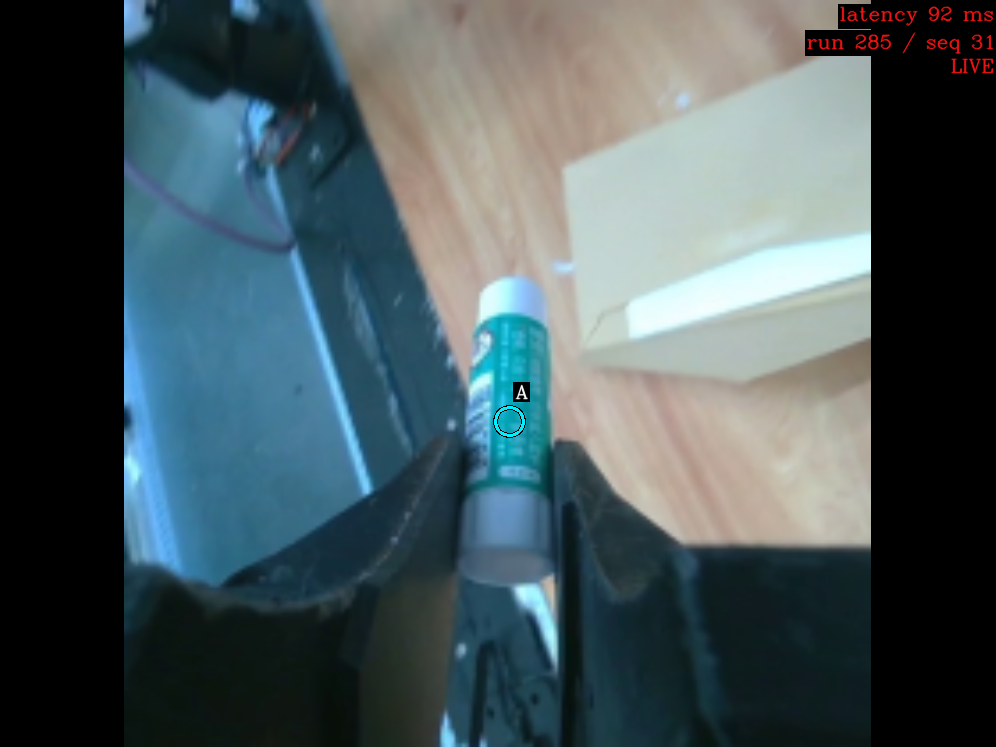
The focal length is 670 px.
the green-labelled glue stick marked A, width 18 mm
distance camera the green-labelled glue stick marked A 140 mm
